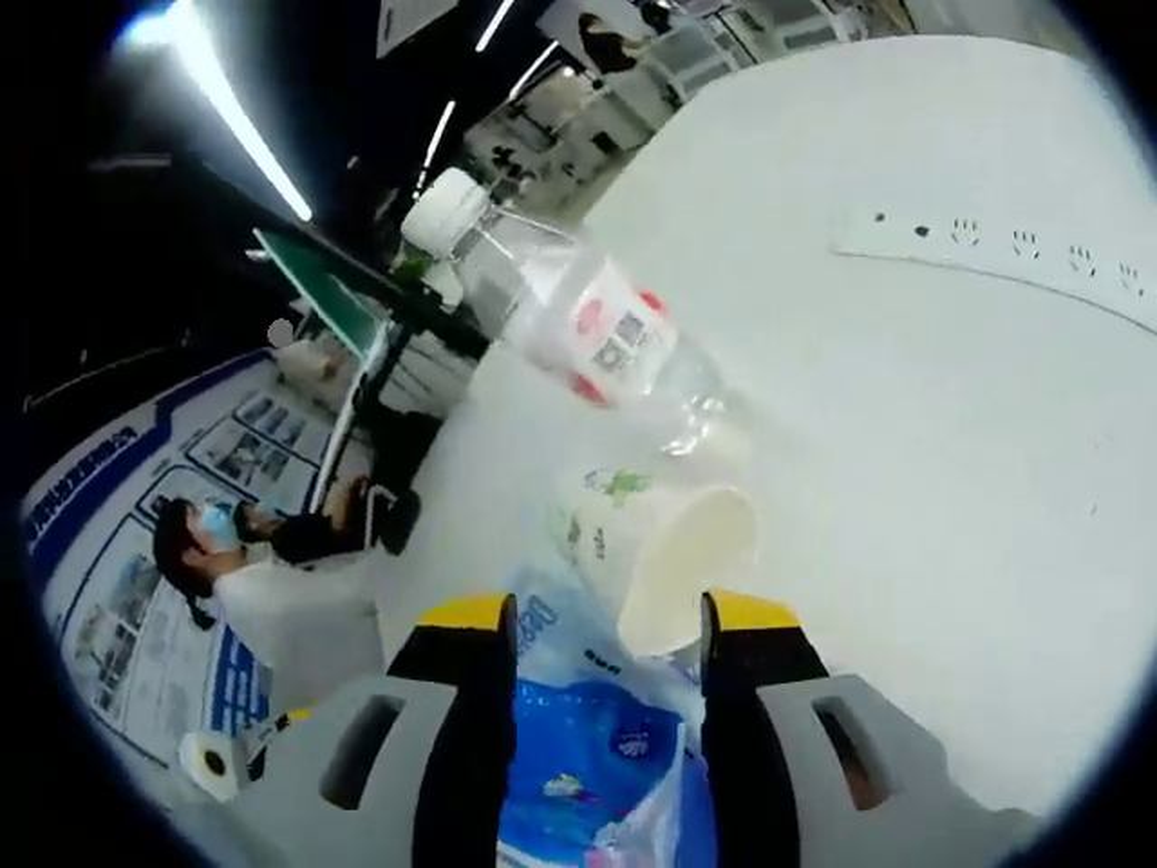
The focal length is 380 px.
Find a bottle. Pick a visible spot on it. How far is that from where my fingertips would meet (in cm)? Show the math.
Where the fingertips would meet: at (631, 578), depth ≈ 12.8 cm
Bottle: at (548, 293), depth ≈ 12.7 cm
Forward = object depth − fingertip depth = 12.7 − 12.8 = -0.1 cm
Right of the fingertips ≈ -2.9 cm
Down from the fingertips ≈ -10.0 cm
Straight-line distance = √(forward² + right² + down²) = √((-0.1)² + (-2.9)² + (-10.0)²) = 10.4 cm
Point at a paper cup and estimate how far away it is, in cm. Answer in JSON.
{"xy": [648, 541], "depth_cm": 11.7}
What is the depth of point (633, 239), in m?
0.39
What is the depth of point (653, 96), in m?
2.35
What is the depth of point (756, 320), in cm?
21.5
